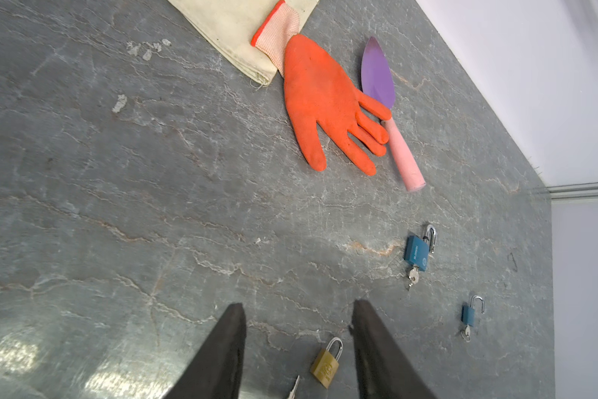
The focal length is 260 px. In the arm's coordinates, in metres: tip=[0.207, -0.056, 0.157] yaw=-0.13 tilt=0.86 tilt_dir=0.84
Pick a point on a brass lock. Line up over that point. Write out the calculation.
Brass lock: at (326, 366)
Spot straight below the gripper: (195, 270)
Error right in the image ~ 0.128 m
Error up in the image ~ -0.095 m
Image right, in the arm's axes = (cos(yaw), sin(yaw)) = (cos(-0.13), sin(-0.13)) = (0.992, -0.130)
Image up, in the arm's axes = (-sin(yaw), cos(yaw)) = (0.130, 0.992)
Move = error right * image right + error up * image up = 0.128 * (0.992, -0.130) + (-0.095) * (0.130, 0.992) = (0.115, -0.111) m
Goal = tip + move = (0.207, -0.056) + (0.115, -0.111) = (0.322, -0.167) m
Length of the move = sqrt(0.115**2 + (-0.111)**2) = 0.160 m
Already lined up (within 0.02 m)? 0.160 >= 0.02, so no
